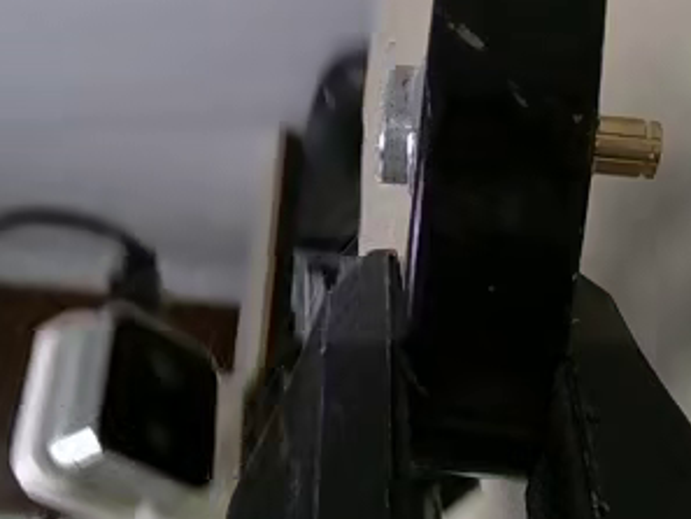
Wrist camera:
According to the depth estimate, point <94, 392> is 22.0 cm from the camera.
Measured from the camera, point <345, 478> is 6.8 cm away.
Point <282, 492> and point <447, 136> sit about 3.0 cm from each other.
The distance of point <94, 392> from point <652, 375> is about 16.6 cm.
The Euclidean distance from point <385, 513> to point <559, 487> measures 1.5 cm.
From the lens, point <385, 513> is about 6.6 cm away.
